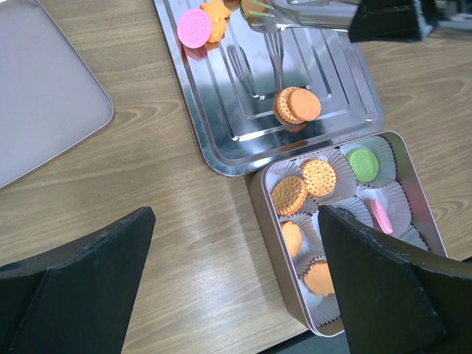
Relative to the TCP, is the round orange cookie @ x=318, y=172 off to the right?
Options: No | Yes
Yes
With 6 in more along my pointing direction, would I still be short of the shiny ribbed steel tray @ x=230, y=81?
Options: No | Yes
Yes
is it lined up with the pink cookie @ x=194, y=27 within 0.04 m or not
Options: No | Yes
No
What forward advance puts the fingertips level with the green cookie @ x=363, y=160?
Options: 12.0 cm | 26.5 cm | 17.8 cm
17.8 cm
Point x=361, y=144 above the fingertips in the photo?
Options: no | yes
yes
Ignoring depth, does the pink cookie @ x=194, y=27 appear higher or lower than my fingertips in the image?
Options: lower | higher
higher
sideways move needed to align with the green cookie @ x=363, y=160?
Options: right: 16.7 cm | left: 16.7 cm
right: 16.7 cm
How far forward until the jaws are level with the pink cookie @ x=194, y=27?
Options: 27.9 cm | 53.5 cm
27.9 cm
